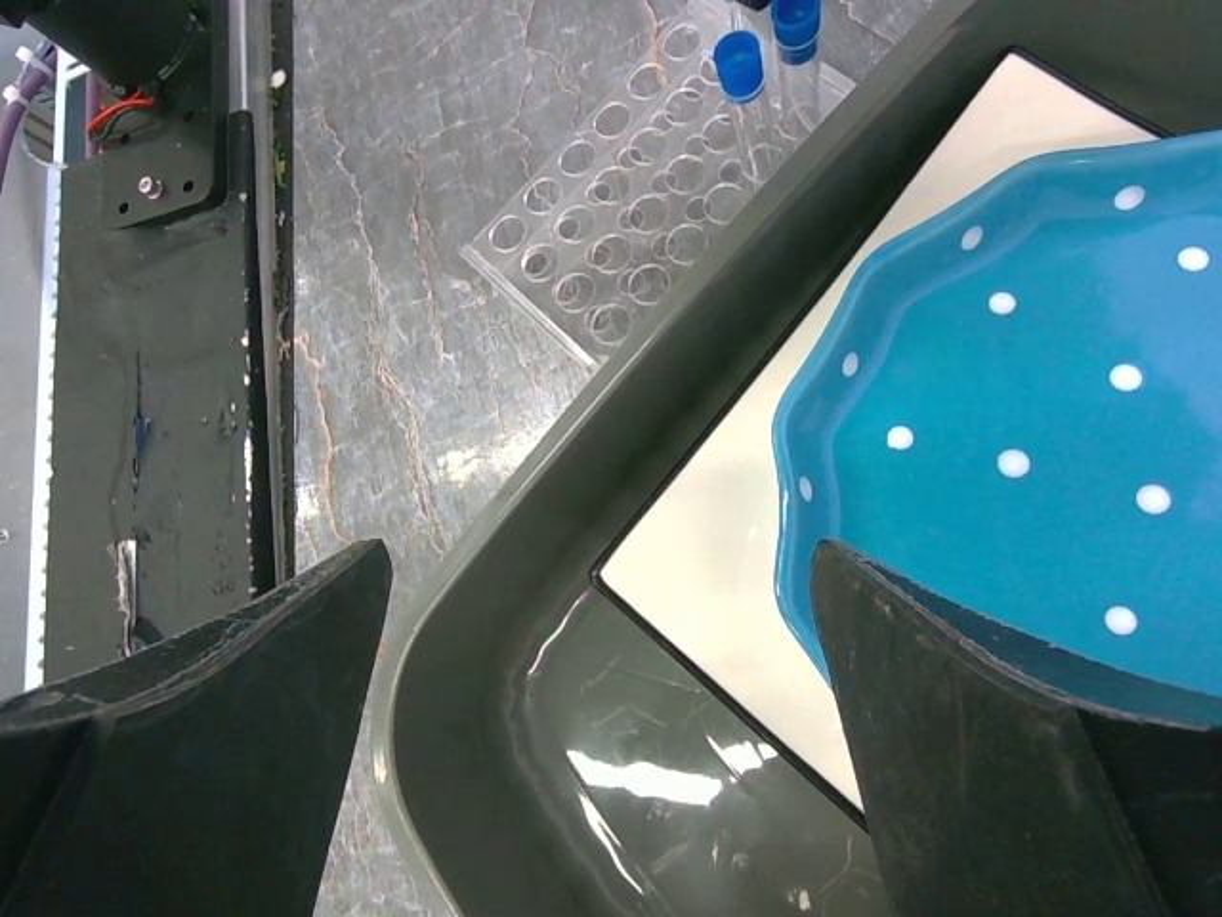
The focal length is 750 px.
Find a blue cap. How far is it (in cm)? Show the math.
Position in the image: (736, 56)
Edges: (717, 70), (762, 63)
Span in the image = √((762 - 717)² + (70 - 63)²) = 46 px
Real span ≈ 1.2 cm
Depth = focal length · real span / span in the image = 750 · 1.2 / 46 = 19.6 cm
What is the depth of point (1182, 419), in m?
0.190
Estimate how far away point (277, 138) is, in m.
0.375
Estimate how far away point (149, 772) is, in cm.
7.2
